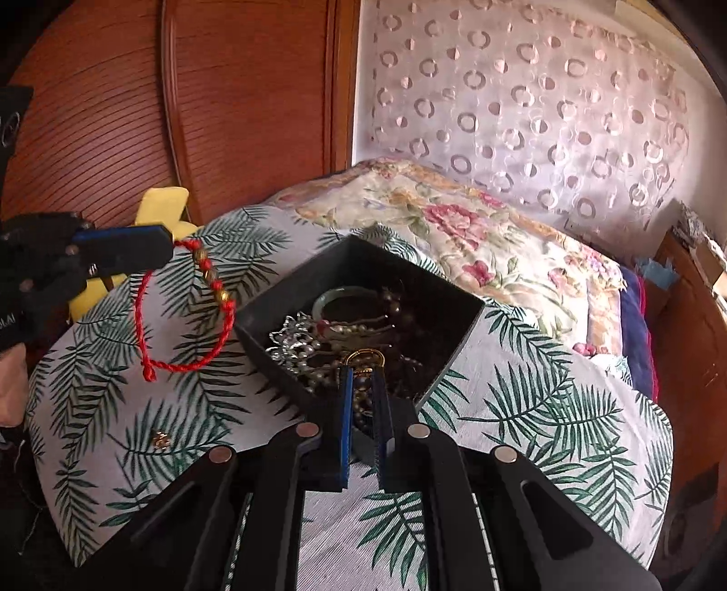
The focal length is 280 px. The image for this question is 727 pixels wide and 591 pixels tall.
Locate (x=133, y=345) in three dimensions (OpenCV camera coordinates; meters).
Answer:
(-0.232, 0.039, 0.212)

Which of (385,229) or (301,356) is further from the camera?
(385,229)

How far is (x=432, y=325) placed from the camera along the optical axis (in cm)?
21.8

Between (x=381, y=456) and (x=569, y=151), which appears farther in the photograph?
(x=569, y=151)

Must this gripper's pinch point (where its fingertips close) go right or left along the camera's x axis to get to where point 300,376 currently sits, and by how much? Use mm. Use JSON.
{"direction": "left", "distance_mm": 47}

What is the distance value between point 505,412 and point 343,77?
84.68 inches

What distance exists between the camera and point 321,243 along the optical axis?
32.8 centimetres

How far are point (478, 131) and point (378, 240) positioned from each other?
140.2cm

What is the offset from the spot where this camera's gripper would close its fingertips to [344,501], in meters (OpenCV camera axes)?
(-0.012, 0.085, 0.016)

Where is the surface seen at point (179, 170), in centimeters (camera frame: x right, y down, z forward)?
(-55.8, -41.7, 64.3)

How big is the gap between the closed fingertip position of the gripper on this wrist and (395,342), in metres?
0.092

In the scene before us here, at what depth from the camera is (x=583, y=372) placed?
0.207 m

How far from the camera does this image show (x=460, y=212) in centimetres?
102.1

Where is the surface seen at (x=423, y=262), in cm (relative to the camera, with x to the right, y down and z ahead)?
(16.6, -11.8, 73.5)

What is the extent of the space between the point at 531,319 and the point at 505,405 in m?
0.533

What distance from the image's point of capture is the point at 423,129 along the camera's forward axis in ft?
5.535

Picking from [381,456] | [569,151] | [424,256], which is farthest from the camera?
[569,151]

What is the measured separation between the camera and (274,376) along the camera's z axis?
174 mm

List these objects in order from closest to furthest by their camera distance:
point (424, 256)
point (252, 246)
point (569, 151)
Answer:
point (252, 246), point (424, 256), point (569, 151)

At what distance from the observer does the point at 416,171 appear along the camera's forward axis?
1.208 metres

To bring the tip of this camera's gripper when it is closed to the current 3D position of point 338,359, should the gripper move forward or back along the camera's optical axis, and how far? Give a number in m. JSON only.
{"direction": "forward", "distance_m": 0.083}

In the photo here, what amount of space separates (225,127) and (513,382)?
3.295 ft

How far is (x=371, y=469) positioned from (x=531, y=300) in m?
0.723

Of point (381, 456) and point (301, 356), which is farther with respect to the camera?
point (301, 356)

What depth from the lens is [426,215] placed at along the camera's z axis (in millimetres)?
966

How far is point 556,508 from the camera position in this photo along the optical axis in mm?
43

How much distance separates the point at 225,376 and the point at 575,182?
2.034 meters
